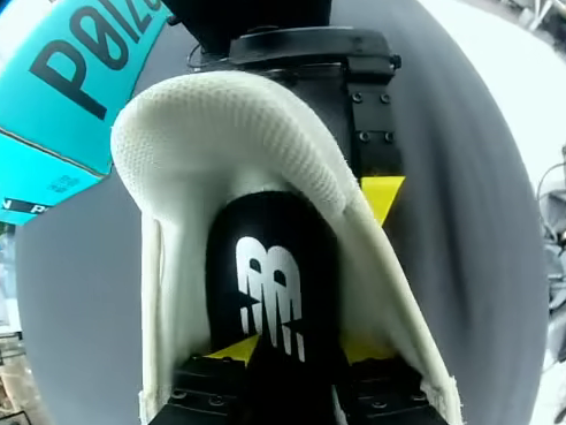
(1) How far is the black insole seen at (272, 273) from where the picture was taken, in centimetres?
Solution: That's 10.5 centimetres.
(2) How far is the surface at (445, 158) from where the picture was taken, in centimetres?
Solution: That's 13.9 centimetres.
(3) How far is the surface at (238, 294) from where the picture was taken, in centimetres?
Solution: That's 10.7 centimetres.
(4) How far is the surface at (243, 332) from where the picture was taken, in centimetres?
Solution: That's 10.4 centimetres.
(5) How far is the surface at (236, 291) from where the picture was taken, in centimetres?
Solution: That's 10.7 centimetres.
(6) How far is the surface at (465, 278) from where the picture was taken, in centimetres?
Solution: That's 11.9 centimetres.
